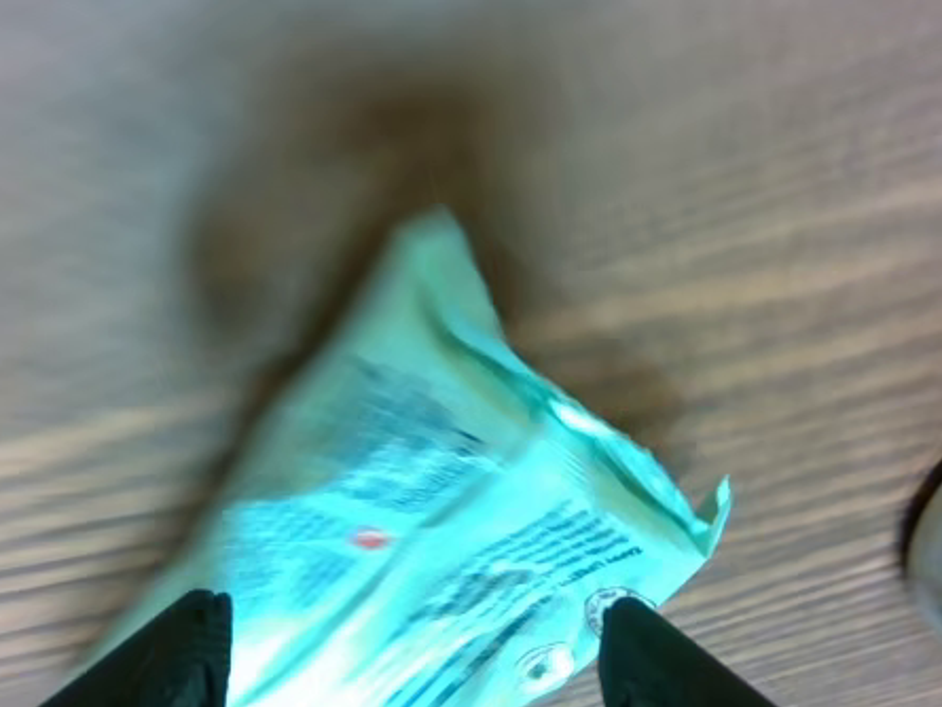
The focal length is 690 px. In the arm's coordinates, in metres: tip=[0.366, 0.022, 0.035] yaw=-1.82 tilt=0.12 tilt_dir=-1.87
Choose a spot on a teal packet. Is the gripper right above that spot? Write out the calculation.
Teal packet: pixel (447, 517)
Spot straight below the gripper: (399, 509)
Gap right in the picture ~ 0.009 m
Gap up in the picture ~ -0.002 m
Picture right, in the arm's axes = (cos(yaw), sin(yaw)) = (cos(-1.82), sin(-1.82)) = (-0.247, -0.969)
Picture up, in the arm's axes = (-sin(yaw), cos(yaw)) = (0.969, -0.247)
Move = gap right * picture right + gap up * picture up = 0.009 * (-0.247, -0.969) + (-0.002) * (0.969, -0.247) = (-0.004, -0.008) m
New position = tip + move = (0.366, 0.022) + (-0.004, -0.008) = (0.362, 0.014) m
Distance to move = sqrt((-0.004)**2 + (-0.008)**2) = 0.009 m
Lined up (within 0.02 m)? 0.009 < 0.02, so yes
